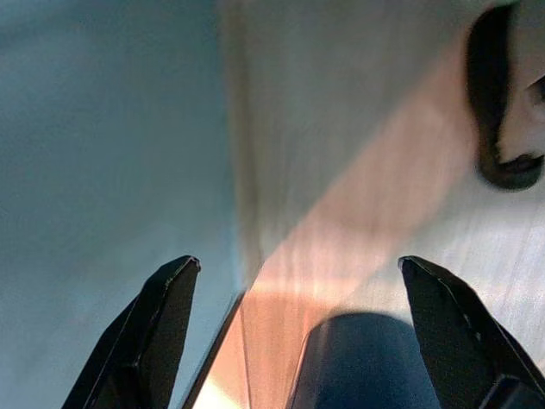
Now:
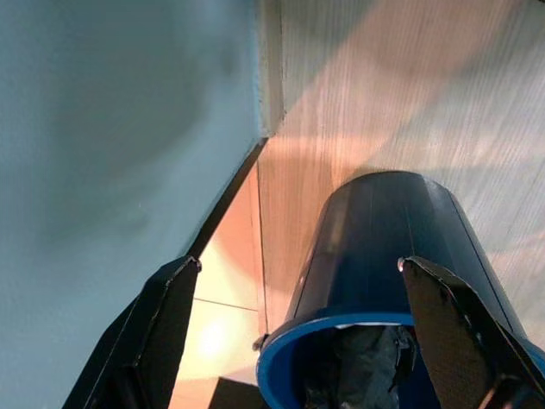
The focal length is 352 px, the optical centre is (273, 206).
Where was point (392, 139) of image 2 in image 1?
[362, 285]
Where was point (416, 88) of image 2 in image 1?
[378, 245]
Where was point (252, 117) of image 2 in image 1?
[232, 273]
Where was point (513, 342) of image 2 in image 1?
on the gripper
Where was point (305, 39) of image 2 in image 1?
[279, 204]
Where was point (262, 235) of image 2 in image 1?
[248, 365]
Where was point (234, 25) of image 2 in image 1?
[213, 212]
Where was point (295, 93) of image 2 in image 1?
[272, 245]
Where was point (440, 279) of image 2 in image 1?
on the gripper
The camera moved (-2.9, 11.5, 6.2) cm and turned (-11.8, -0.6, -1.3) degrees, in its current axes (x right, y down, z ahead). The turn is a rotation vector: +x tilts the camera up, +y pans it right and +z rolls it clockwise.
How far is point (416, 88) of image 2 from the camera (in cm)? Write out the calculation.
Match in image 1: (378, 245)
Lens distortion: small
Without the rotation = (378, 245) rotated by (11.8, 0.6, 1.3) degrees = (382, 175)
Parallax in y = 175 − 88 = 87 px
Pixels from centre = 175 − 206 = -31 px
Depth = (focal length × move down − pixels from centre × move ahead) ÷ parallax = (352 × 11.5 − (-31) × 6.2) ÷ 87 = (4048 − (-192.2)) ÷ 87 = 4240.2 ÷ 87 = 48.7 cm
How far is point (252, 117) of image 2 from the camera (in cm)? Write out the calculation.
Match in image 1: (232, 273)
Lens distortion: small
Without the rotation = (232, 273) rotated by (11.8, 0.6, 1.3) degrees = (236, 199)
Parallax in y = 199 − 117 = 82 px
Pixels from centre = 199 − 206 = -7 px
Depth = (focal length × move down − pixels from centre × move ahead) ÷ parallax = (352 × 11.5 − (-7) × 6.2) ÷ 82 = (4048 − (-43.4)) ÷ 82 = 4091.4 ÷ 82 = 49.9 cm
